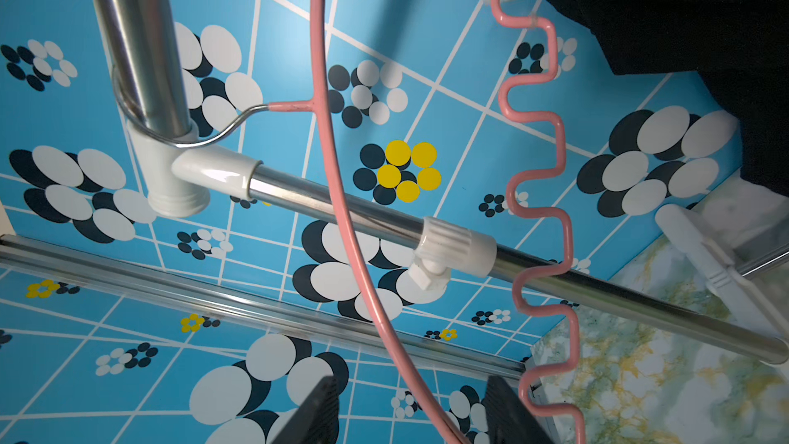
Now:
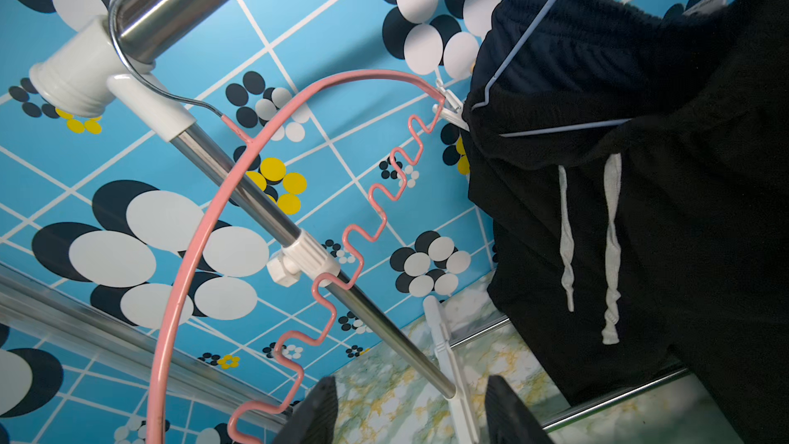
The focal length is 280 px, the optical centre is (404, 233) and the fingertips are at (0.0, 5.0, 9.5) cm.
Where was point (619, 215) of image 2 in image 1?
out of view
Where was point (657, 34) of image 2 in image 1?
out of view
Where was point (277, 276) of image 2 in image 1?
[424, 283]
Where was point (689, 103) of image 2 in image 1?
out of view
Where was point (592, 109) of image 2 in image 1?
out of view
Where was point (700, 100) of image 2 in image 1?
out of view
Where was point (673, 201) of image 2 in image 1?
out of view
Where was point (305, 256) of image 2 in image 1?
[441, 251]
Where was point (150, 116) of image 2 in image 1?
[216, 182]
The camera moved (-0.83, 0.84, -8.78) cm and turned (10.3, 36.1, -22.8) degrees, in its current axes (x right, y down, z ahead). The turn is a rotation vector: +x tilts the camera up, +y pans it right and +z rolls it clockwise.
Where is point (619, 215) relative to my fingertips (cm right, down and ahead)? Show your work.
Same point in image 1: out of view, so can't triangulate
Estimated depth ≈ 25.1 cm
Right of the camera = (x − centre x) × depth ÷ focal length = (619 − 404) × 25.1 ÷ 280 = 19.3 cm
Down from the camera = (y − centre y) × depth ÷ focal length = (215 − 233) × 25.1 ÷ 280 = -1.6 cm
Offset = (right, down, depth) − fingertips = (19.3, -1.6, 25.1) − (0.0, 5.0, 9.5) = (19.3, -6.6, 15.6) cm
Between the fingers? no
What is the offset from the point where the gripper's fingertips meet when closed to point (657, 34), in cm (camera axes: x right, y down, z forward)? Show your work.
Same point in image 1: out of view, so can't triangulate
Estimated depth ≈ 19.2 cm
Right of the camera ≈ 17.4 cm
Down from the camera ≈ -12.8 cm
Offset = (right, down, depth) − fingertips = (17.4, -12.8, 19.2) − (0.0, 5.0, 9.5) = (17.4, -17.8, 9.7) cm
Between the fingers? no
